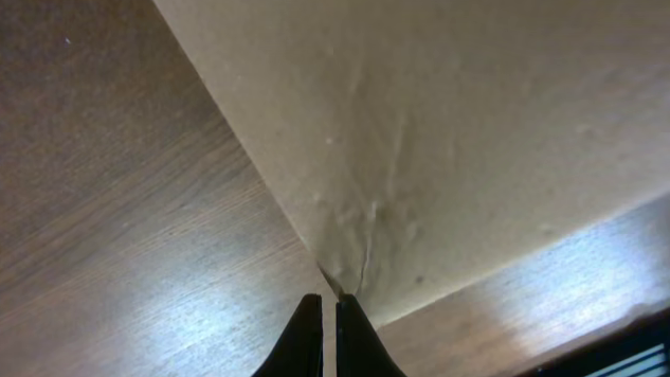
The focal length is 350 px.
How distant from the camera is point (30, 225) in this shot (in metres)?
0.21

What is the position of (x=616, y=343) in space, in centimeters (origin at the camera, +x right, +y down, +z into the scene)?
(26.9, 14.8, 32.5)

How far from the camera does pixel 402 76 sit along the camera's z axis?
0.637 feet

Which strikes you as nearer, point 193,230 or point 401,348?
point 193,230

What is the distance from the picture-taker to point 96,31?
0.17 metres

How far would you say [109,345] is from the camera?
0.26 meters

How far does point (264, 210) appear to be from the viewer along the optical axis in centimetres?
22.7

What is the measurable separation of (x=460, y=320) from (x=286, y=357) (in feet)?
0.88

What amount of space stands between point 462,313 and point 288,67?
238 mm

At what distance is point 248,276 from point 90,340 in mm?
132

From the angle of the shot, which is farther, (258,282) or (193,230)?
(258,282)

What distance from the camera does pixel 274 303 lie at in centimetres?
26.0

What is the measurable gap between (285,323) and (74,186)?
0.565ft

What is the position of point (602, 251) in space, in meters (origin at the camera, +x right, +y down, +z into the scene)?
(0.217, 0.051, 0.276)

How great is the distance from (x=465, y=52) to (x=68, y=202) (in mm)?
253

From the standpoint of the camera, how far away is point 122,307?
0.806 ft

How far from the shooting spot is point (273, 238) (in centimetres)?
23.7

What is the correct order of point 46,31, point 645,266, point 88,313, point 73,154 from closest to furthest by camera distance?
point 46,31 < point 73,154 < point 88,313 < point 645,266

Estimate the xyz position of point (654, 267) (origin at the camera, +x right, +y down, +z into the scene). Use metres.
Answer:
(0.273, 0.067, 0.291)

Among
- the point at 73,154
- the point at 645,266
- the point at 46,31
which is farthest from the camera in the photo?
the point at 645,266

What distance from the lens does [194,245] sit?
231mm

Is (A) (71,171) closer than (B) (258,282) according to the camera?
Yes

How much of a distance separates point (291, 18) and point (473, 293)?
0.797ft
